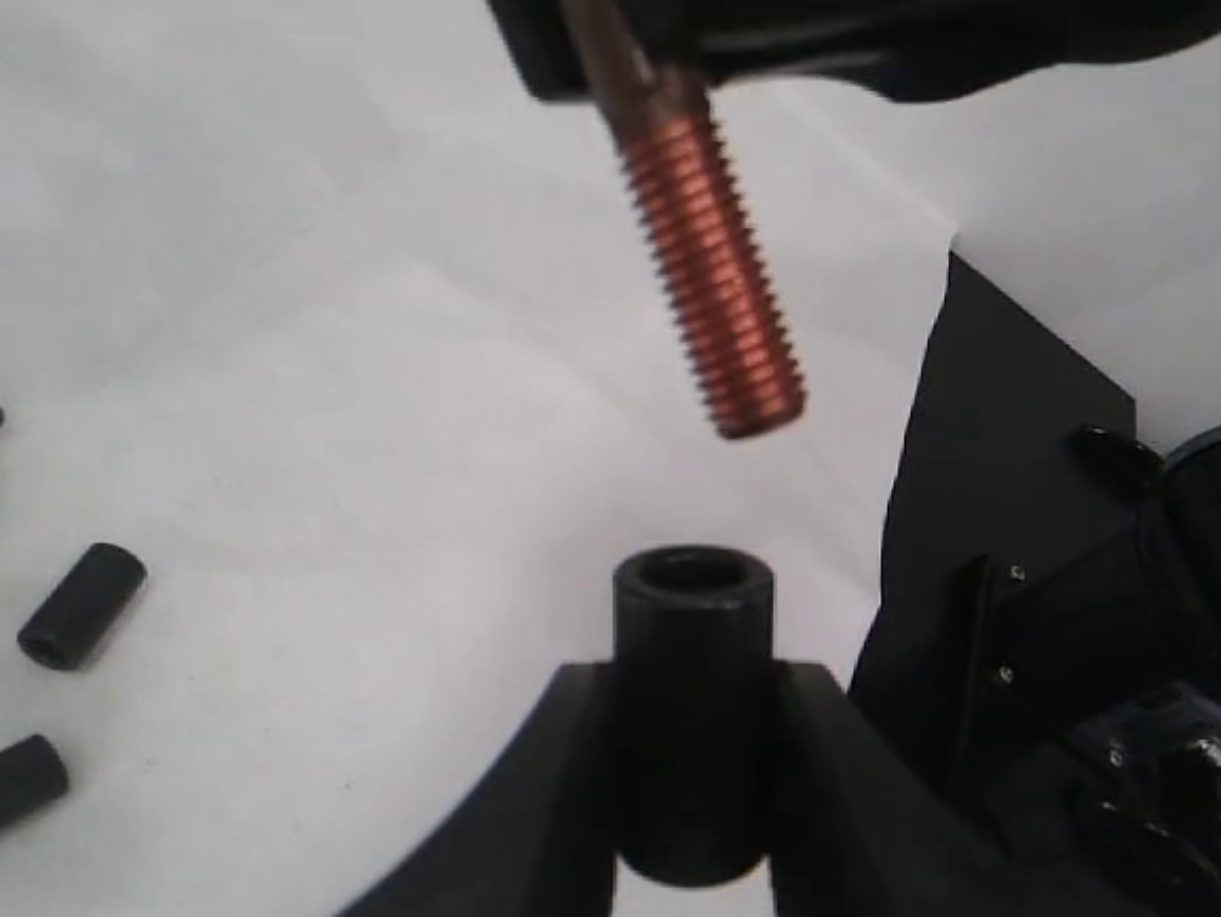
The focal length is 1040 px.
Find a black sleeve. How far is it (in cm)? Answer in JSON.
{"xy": [687, 637], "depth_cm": 10.5}
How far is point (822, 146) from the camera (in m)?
0.699
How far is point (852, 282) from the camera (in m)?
0.625
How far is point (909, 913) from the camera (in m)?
0.069
